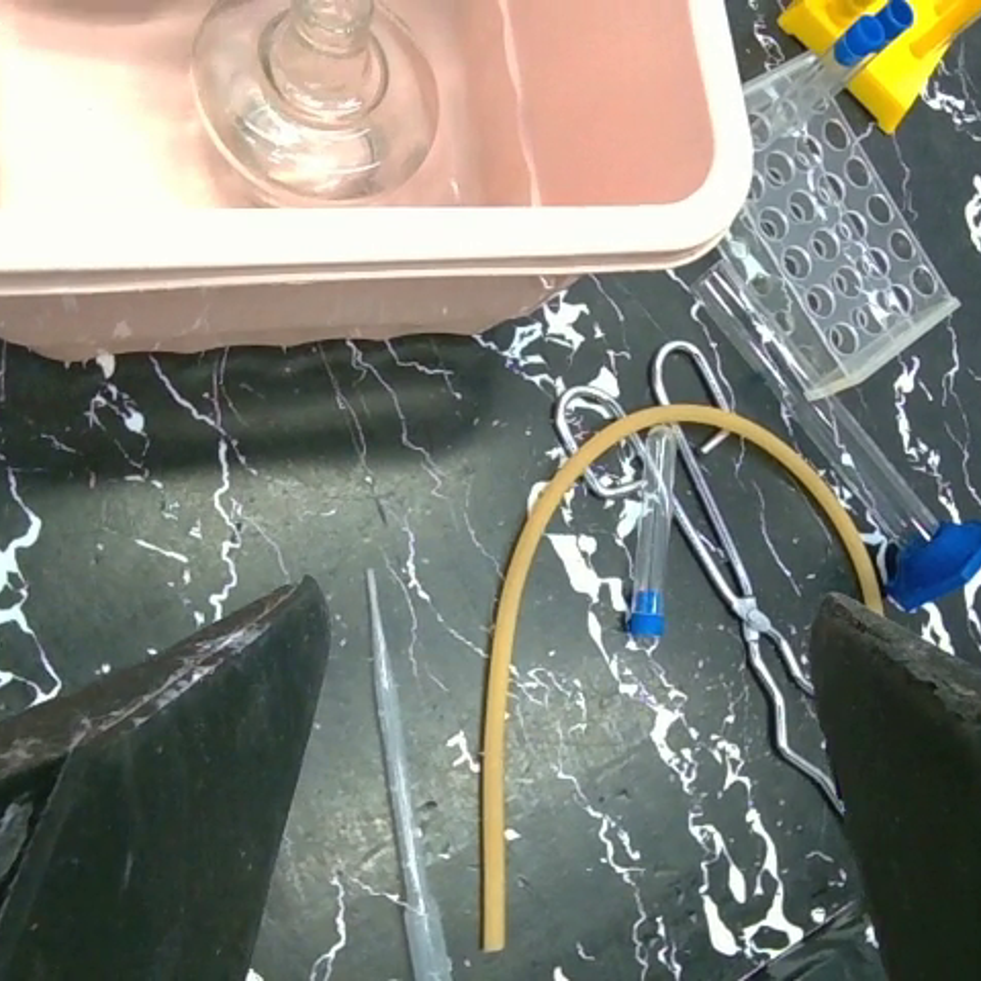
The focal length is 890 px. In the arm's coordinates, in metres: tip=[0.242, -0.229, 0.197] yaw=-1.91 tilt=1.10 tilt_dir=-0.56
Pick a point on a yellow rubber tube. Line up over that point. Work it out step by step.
Yellow rubber tube: at (665, 413)
Spot straight below the gripper: (369, 633)
Offset right in the image ~ 0.113 m
Offset up in the image ~ 0.090 m
Image right, in the arm's axes = (cos(yaw), sin(yaw)) = (cos(-1.91), sin(-1.91)) = (-0.333, -0.943)
Image up, in the arm's axes = (-sin(yaw), cos(yaw)) = (0.943, -0.333)
Move = offset right * image right + offset up * image up = 0.113 * (-0.333, -0.943) + 0.090 * (0.943, -0.333) = (0.047, -0.137) m
New position = tip + move = (0.242, -0.229) + (0.047, -0.137) = (0.289, -0.366) m
Distance to move = sqrt(0.047**2 + (-0.137)**2) = 0.145 m
Lined up before moving (within 0.02 m)? 0.145 >= 0.02, so no
